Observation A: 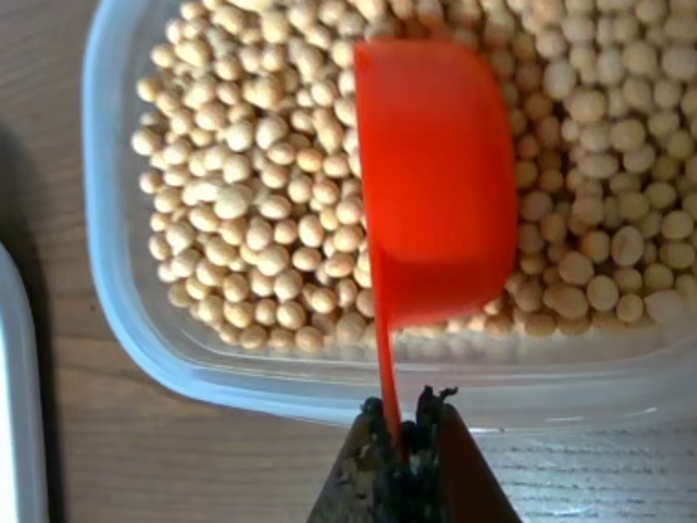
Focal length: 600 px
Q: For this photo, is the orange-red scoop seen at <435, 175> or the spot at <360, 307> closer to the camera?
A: orange-red scoop seen at <435, 175>
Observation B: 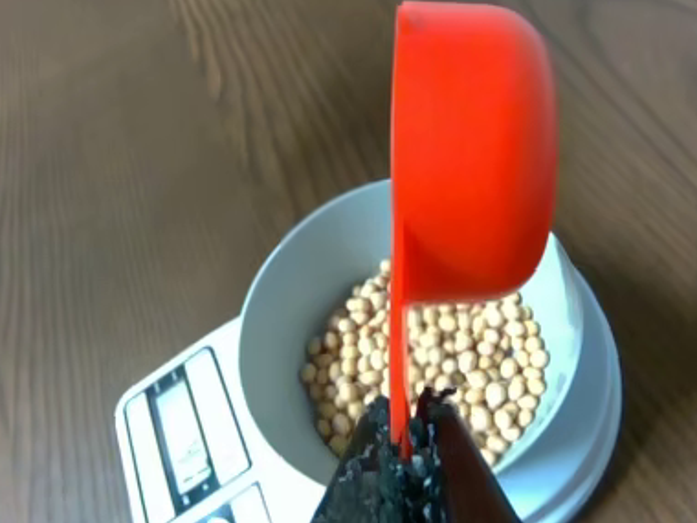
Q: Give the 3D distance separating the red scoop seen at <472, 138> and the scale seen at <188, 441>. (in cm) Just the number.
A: 22.8
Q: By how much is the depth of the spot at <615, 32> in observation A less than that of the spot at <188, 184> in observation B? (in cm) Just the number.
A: 29.5
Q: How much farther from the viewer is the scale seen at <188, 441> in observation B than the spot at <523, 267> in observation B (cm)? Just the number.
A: 17.1
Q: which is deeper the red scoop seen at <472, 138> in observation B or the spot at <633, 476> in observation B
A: spot at <633, 476> in observation B
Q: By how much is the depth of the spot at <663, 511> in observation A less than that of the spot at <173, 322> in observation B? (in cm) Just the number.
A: 19.1
